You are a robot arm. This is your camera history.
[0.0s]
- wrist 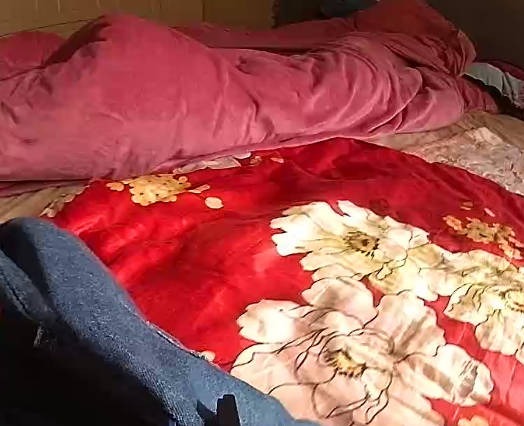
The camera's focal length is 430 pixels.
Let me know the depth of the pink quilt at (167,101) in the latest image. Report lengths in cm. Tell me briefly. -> Approximately 51 centimeters.
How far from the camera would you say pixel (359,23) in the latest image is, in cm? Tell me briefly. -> 150 centimeters from the camera.
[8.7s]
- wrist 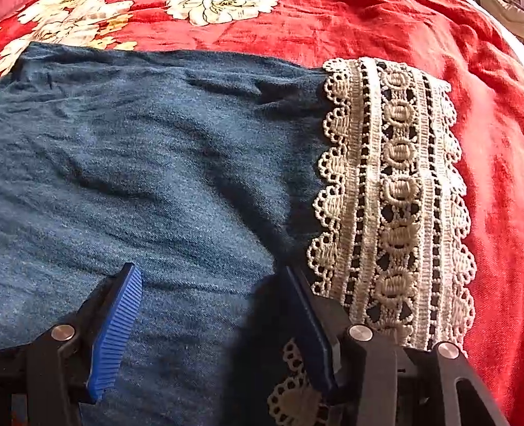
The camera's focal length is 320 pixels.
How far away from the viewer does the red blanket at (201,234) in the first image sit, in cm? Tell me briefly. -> Roughly 37 centimeters.
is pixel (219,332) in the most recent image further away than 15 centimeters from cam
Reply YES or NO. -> NO
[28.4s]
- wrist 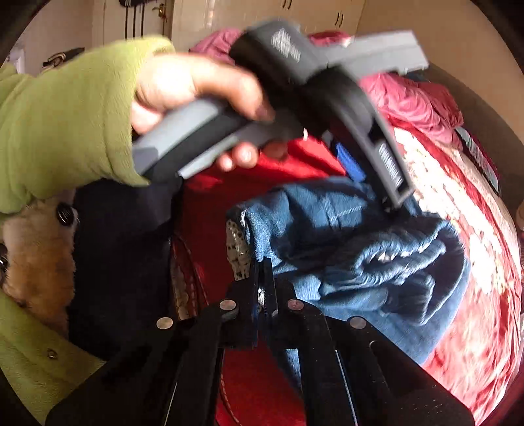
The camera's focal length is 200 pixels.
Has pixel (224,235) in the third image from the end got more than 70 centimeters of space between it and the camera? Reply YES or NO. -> NO
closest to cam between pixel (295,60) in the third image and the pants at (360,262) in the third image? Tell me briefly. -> Should be pixel (295,60) in the third image.
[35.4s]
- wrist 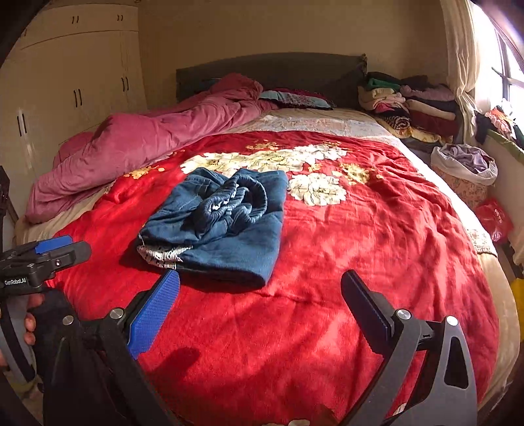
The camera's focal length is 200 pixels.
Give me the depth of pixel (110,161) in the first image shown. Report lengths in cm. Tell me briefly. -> It's about 51 centimeters away.
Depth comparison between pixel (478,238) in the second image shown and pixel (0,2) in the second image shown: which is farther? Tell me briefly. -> The more distant is pixel (0,2) in the second image shown.
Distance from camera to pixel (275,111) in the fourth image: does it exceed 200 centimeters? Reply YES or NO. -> NO
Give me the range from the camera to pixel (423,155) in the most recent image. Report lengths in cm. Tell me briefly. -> 113 centimeters, roughly.
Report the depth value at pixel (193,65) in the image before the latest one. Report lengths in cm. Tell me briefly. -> 7 centimeters, roughly.
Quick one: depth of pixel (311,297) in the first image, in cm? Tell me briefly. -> 31 centimeters, roughly.
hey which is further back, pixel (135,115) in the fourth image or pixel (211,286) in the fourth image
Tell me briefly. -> pixel (135,115) in the fourth image
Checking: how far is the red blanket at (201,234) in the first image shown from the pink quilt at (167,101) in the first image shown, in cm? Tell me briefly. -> My estimate is 22 centimeters.
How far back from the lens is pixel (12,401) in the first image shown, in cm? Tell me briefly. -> Somewhere near 19 centimeters.
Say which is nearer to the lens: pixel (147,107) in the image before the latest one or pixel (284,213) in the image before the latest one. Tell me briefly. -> I'd say pixel (147,107) in the image before the latest one.
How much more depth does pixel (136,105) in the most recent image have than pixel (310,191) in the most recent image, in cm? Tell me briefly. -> My estimate is 179 centimeters.
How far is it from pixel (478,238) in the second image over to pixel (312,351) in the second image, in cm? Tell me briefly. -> 9 centimeters
